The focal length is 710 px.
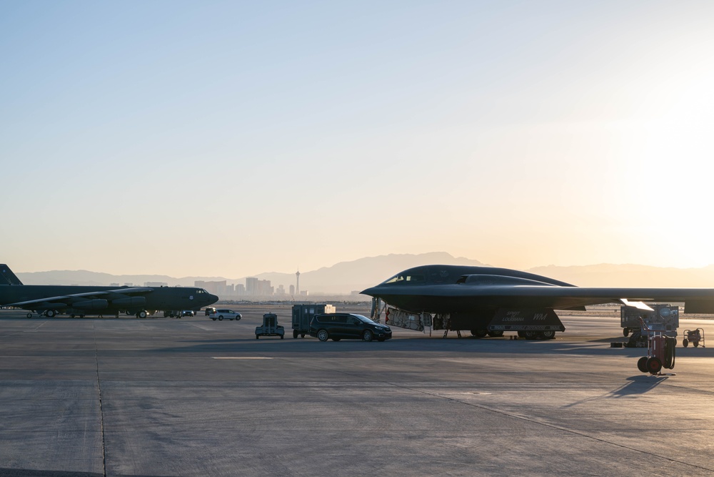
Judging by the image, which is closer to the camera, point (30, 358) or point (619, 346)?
point (30, 358)

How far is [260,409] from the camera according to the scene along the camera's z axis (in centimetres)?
1488

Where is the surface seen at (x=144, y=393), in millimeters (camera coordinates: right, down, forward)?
(-5199, 3793, 17328)

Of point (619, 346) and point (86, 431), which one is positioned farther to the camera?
point (619, 346)

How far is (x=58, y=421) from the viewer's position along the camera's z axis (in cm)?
1325

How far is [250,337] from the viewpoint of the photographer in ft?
149

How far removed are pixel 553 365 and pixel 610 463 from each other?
17016 millimetres

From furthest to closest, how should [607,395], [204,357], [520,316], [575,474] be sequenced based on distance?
[520,316] > [204,357] > [607,395] > [575,474]

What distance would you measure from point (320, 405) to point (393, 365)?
10876 mm

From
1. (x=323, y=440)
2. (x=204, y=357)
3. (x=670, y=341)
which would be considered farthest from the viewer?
(x=204, y=357)

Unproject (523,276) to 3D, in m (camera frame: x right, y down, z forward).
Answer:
(12.28, 2.79, 52.16)

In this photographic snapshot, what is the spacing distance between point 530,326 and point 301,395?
32.5 meters

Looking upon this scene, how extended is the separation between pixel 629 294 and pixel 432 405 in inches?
1290

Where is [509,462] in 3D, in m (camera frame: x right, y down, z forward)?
(2.19, 3.20, 10.15)

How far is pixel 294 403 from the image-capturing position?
1575 cm

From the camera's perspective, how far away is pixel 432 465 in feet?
32.5

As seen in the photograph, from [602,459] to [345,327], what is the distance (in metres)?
31.5

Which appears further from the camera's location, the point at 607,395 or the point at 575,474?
the point at 607,395

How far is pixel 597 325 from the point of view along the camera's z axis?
79062 mm

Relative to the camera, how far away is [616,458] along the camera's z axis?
1045cm

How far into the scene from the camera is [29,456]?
10188mm

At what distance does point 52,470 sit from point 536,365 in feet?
66.9

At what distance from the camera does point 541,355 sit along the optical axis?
32594 millimetres
